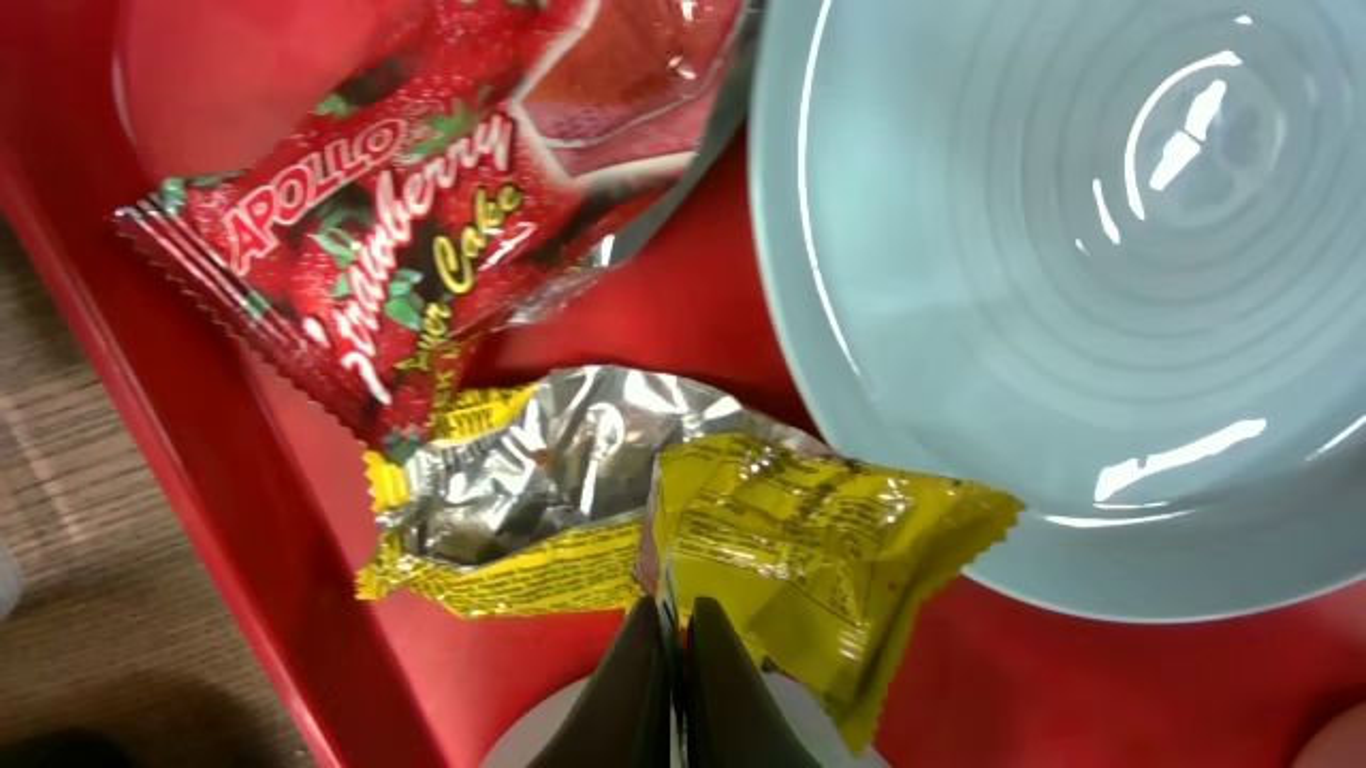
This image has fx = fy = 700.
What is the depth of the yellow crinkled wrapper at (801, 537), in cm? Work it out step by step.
Actual size ≈ 5.0 cm
Opposite edges: (668, 450), (915, 612)
Size in the image = sqrt((915 - 668)^2 + (612 - 450)^2) = 295 px
Depth = focal length * actual size / size in the image = 700 * 5.0 / 295 = 11.9 cm
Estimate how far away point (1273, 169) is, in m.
0.135
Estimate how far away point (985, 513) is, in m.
0.112
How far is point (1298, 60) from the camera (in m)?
0.130
